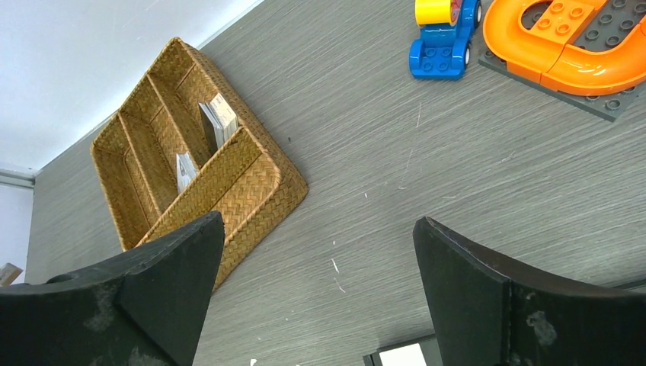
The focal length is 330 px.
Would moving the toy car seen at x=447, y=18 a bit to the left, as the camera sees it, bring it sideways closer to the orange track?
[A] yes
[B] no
[B] no
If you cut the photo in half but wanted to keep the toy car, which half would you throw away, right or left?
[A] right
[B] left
[B] left
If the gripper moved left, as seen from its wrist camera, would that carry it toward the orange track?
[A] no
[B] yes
[A] no
